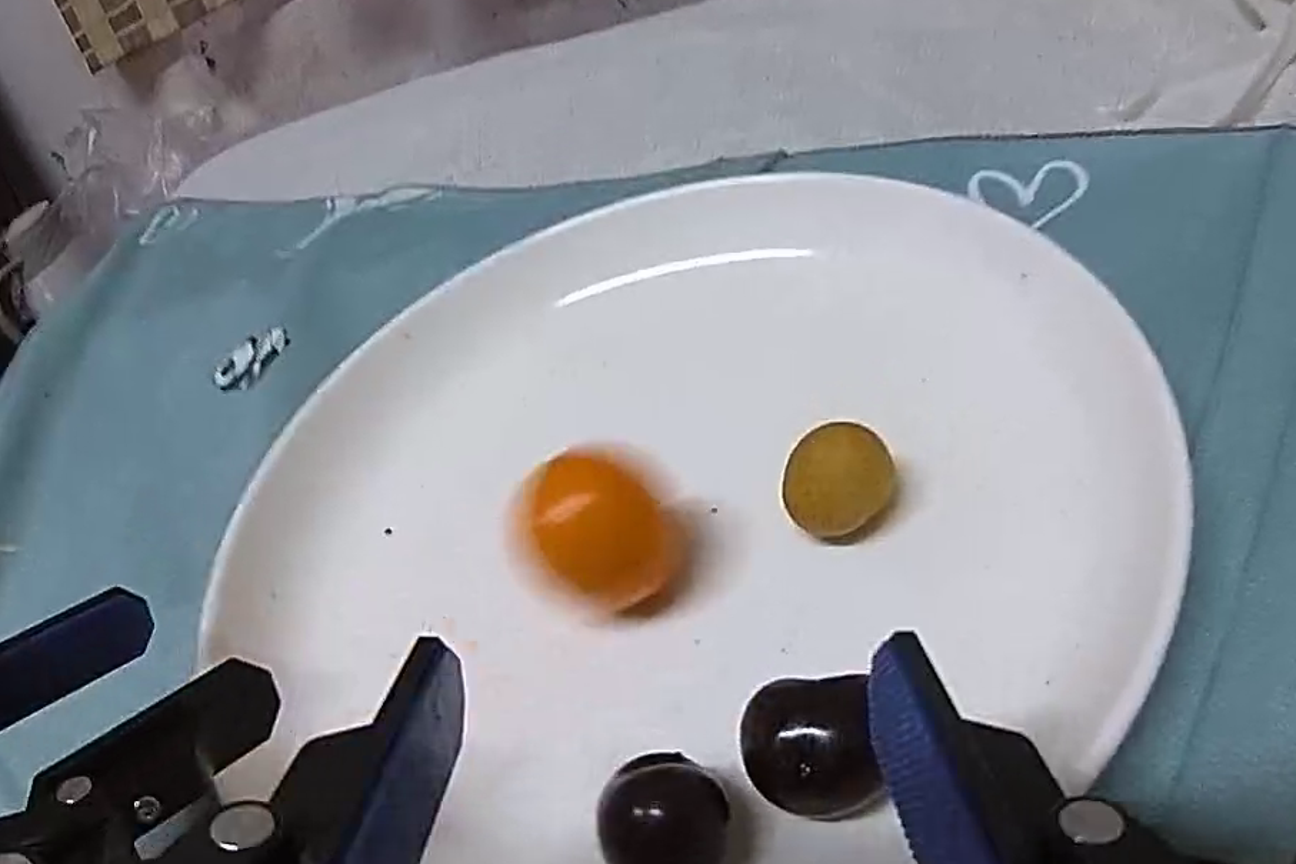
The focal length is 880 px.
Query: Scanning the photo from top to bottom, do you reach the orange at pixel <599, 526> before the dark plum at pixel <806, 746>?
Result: yes
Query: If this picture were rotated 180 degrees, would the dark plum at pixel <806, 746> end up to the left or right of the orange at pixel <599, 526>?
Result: left
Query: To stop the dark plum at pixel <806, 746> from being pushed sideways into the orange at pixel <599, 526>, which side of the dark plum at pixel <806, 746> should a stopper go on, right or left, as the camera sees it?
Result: left
